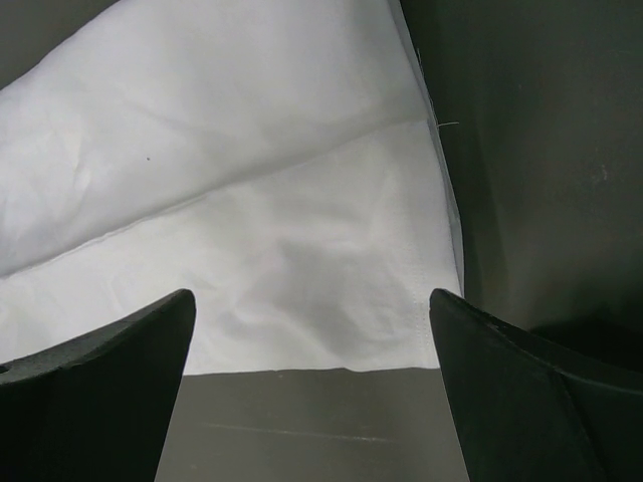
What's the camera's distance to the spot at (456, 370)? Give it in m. The spot at (456, 370) sits about 0.121 metres away.
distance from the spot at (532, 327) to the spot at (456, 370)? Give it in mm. roughly 88 millimetres
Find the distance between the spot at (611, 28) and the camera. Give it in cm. Estimated at 12.9 centimetres.
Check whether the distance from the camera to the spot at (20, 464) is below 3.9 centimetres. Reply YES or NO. NO
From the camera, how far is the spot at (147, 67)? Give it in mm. It's 188 millimetres away.
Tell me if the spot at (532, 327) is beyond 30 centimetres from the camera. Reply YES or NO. NO
